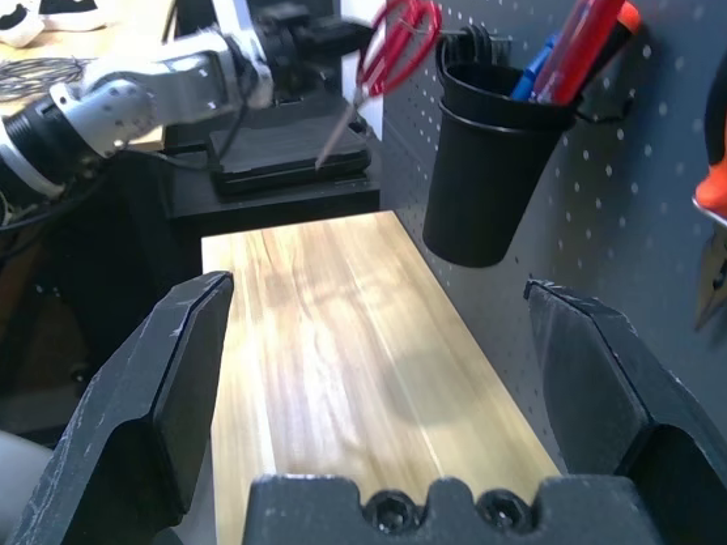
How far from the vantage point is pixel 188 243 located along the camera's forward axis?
100.5 centimetres

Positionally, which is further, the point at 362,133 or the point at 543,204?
the point at 362,133

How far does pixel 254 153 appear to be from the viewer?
107.5cm

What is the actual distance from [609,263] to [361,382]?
0.891ft

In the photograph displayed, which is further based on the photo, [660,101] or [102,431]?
[660,101]

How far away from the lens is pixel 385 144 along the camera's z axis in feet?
2.61

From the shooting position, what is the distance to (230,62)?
37.9cm

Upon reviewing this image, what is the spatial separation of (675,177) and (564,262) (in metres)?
0.12

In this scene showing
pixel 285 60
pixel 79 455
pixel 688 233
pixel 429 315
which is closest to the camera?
pixel 79 455

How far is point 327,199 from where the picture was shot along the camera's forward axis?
41.91 inches

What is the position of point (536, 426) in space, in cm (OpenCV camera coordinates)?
(15.7, 14.1, 48.3)

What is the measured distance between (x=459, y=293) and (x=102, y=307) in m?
0.76

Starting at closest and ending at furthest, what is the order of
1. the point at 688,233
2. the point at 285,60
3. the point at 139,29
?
the point at 688,233, the point at 285,60, the point at 139,29

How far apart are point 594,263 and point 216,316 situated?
1.042ft

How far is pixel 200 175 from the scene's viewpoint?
108.4cm

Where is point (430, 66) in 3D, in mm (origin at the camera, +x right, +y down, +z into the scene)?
(74, -232, 580)

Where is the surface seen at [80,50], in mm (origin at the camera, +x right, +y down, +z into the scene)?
(-630, -495, 1103)

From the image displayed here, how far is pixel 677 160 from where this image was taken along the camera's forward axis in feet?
0.93

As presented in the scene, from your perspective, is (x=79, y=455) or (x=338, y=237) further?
(x=338, y=237)

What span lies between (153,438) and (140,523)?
1.6 cm

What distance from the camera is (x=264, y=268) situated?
68.1cm

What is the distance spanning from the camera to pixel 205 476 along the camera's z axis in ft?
3.61

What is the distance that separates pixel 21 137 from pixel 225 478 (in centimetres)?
30.9
